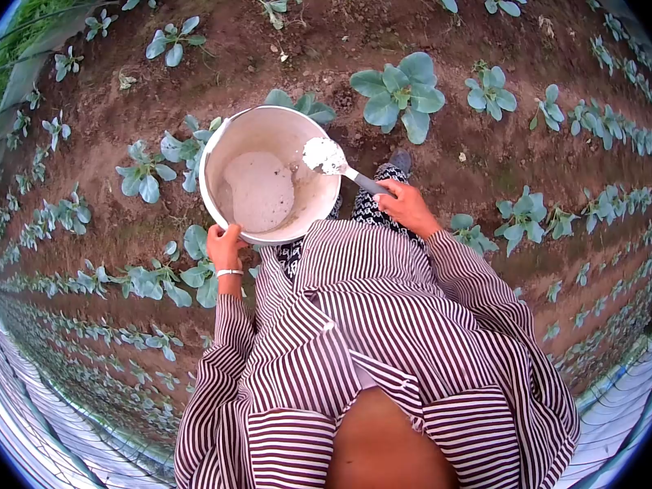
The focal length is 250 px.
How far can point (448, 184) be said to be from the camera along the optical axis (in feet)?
3.706

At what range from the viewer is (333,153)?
499 millimetres

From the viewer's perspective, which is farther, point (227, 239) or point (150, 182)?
point (150, 182)

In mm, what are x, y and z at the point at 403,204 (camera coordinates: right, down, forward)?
(136, -69, 422)

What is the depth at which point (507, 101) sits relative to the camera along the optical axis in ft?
2.427

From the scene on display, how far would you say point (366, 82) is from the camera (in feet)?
2.681

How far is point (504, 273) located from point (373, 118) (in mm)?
1275

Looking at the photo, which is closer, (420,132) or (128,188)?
(420,132)

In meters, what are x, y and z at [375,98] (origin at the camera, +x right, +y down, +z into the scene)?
(0.195, -0.557, 0.827)

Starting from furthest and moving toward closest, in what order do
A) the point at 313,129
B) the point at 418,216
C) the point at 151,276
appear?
the point at 151,276
the point at 313,129
the point at 418,216

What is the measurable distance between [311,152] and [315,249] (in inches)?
8.47

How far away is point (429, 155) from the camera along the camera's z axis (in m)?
1.097

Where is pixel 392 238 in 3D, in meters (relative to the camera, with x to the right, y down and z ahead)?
(0.130, -0.011, 0.482)

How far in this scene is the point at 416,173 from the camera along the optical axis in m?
1.137

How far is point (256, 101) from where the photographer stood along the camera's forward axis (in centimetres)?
96.1

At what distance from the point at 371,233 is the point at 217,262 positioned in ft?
0.962

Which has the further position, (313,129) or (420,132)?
(420,132)

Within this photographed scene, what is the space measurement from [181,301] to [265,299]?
1224 millimetres

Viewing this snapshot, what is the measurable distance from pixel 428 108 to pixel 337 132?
0.425 m

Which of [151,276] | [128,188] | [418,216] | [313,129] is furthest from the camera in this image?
[151,276]

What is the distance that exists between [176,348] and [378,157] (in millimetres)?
2077

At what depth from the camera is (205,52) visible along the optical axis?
833 millimetres

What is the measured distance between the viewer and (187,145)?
2.916ft
